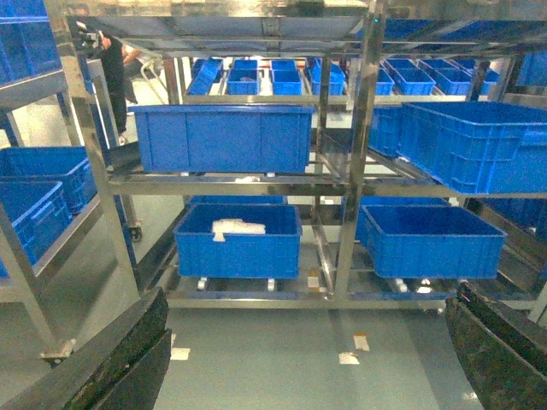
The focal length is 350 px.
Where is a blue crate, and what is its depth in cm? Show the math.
Pixel: (267, 256)
Edges: (176, 240), (299, 242)
Size in pixels = √((299 - 176)² + (242 - 240)²) = 123 px
Actual size ≈ 40.1 cm
Distance from the camera = focal length · actual size / size in pixels = 350 · 40.1 / 123 = 114.1 cm
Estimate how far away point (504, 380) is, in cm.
8.1
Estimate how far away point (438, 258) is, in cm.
116.1
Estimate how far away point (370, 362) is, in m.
1.208
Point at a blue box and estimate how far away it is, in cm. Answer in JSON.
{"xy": [414, 243], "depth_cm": 113.8}
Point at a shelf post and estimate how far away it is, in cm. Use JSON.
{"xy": [374, 17], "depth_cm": 71.6}
